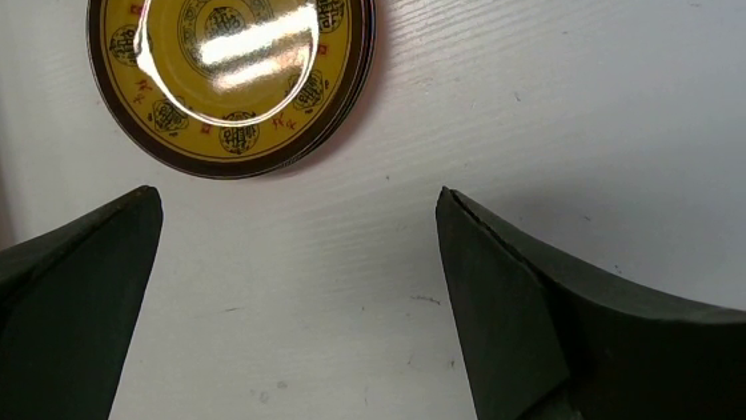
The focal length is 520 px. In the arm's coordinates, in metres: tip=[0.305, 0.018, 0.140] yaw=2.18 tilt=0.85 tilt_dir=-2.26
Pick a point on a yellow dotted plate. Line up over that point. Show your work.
Yellow dotted plate: pixel (232, 15)
Where the gripper would land: (382, 156)
Gap right in the picture ≈ -0.077 m
Gap up in the picture ≈ 0.073 m
Picture right, in the arm's axes = (cos(yaw), sin(yaw)) = (cos(2.18), sin(2.18)) = (-0.572, 0.820)
Picture up, in the arm's axes = (-sin(yaw), cos(yaw)) = (-0.820, -0.572)
Move = gap right × picture right + gap up × picture up = -0.077 × (-0.572, 0.820) + 0.073 × (-0.820, -0.572) = (-0.016, -0.105) m
Target = tip + move = (0.305, 0.018) + (-0.016, -0.105) = (0.289, -0.087) m
Distance to move = √((-0.016)² + (-0.105)²) = 0.106 m
Lined up to begin with (within 0.02 m)? 0.106 ≥ 0.02, so no
